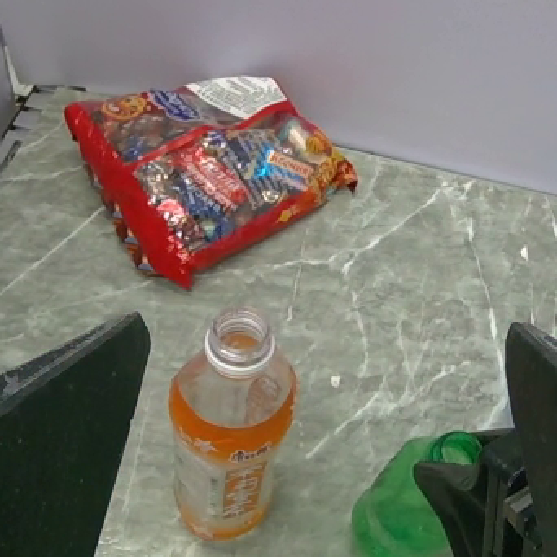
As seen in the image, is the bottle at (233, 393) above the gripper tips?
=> no
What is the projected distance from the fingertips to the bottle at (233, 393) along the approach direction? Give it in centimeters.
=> 5.4 cm
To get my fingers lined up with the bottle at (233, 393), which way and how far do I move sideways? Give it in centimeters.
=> left 4.7 cm
